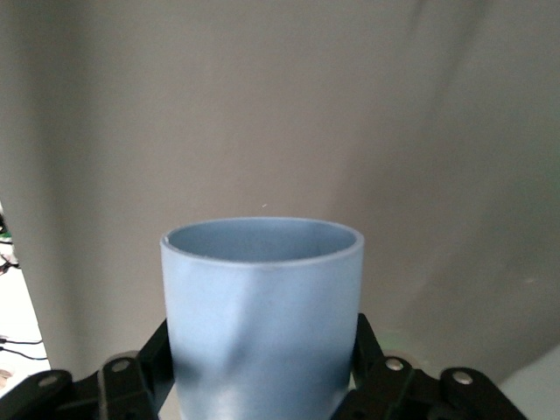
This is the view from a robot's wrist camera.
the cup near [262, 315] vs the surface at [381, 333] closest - the cup near [262, 315]
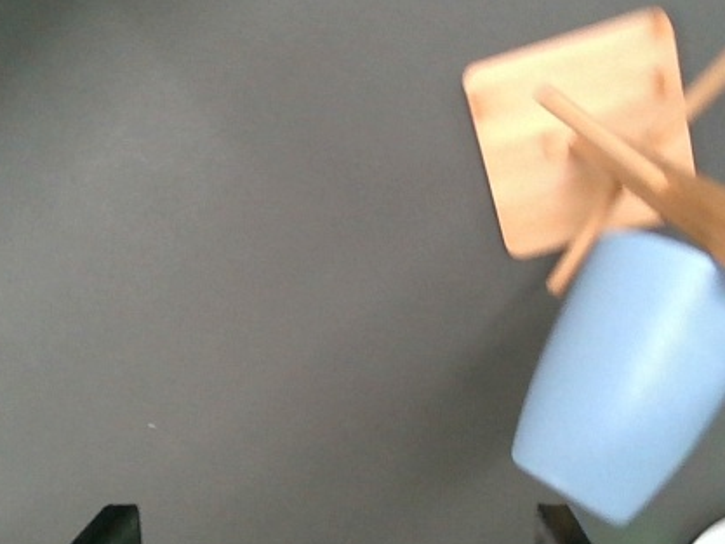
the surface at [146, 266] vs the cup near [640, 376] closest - the cup near [640, 376]
